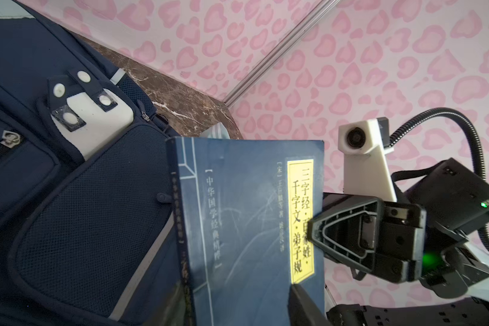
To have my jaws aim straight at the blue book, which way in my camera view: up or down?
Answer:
Up.
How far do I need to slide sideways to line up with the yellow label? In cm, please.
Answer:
Right by 5.2 cm.
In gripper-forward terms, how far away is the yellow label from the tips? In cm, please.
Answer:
Approx. 8.2 cm.
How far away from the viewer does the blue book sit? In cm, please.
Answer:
Approx. 12.1 cm.
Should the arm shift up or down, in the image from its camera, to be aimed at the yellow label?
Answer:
Up.
